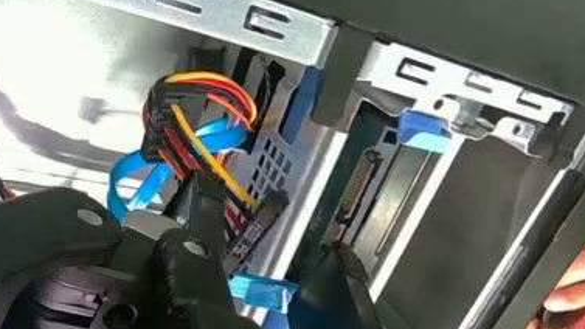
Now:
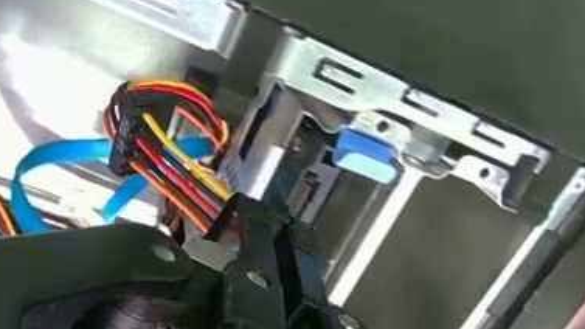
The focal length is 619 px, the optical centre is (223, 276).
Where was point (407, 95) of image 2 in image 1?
[469, 78]
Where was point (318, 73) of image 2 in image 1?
[399, 72]
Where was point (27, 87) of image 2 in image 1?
[19, 87]
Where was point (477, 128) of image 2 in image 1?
[520, 96]
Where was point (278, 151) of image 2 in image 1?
[342, 136]
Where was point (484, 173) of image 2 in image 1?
[516, 129]
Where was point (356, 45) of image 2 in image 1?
[431, 45]
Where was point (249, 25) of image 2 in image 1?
[343, 39]
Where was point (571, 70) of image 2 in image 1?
out of view
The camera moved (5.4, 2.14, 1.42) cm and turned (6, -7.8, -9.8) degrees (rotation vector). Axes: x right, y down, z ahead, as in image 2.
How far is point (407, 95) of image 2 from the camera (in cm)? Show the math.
Match in image 1: (469, 78)
Lens distortion: small
Without the rotation = (469, 78) rotated by (-6, 7.8, 9.8) degrees = (592, 190)
Parallax in x = 592 − 407 = 185 px
Pixels from centre = 592 − 223 = 369 px
Depth = (focal length × move right − pixels from centre × move ahead) / parallax = (619 × 5.4 − 369 × 1.42) / 185 = (3342.6 − 523.98) / 185 = 2818.62 / 185 = 15.2 cm
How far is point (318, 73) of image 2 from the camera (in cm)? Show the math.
Match in image 1: (399, 72)
Lens distortion: small
Without the rotation = (399, 72) rotated by (-6, 7.8, 9.8) degrees = (516, 173)
Parallax in x = 516 − 318 = 198 px
Pixels from centre = 516 − 223 = 293 px
Depth = (focal length × move right − pixels from centre × move ahead) / parallax = (619 × 5.4 − 293 × 1.42) / 198 = (3342.6 − 416.06) / 198 = 2926.54 / 198 = 14.8 cm
